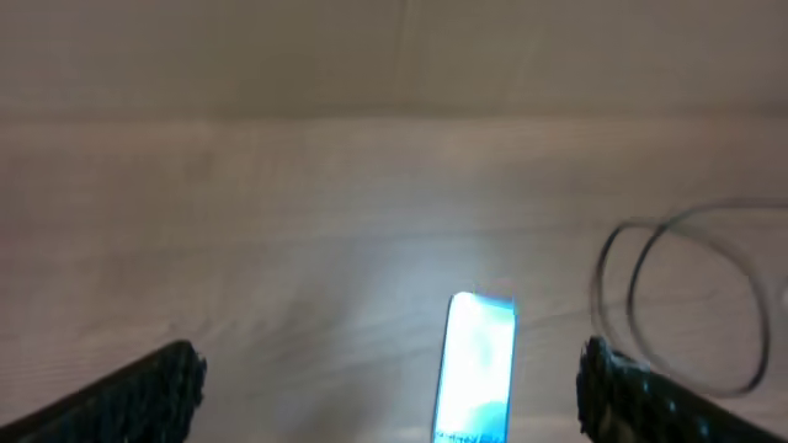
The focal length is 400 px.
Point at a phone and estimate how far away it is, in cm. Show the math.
Position in the image: (479, 362)
Opposite edges: (441, 366), (511, 372)
Span in the image = √((511 − 441)² + (372 − 366)²) = 70 px
True span ≈ 7.6 cm
Depth = focal length × true span / span in the image = 400 × 7.6 / 70 = 43.4 cm
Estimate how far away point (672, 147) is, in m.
0.551
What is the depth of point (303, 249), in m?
0.461
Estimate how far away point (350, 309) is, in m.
0.444
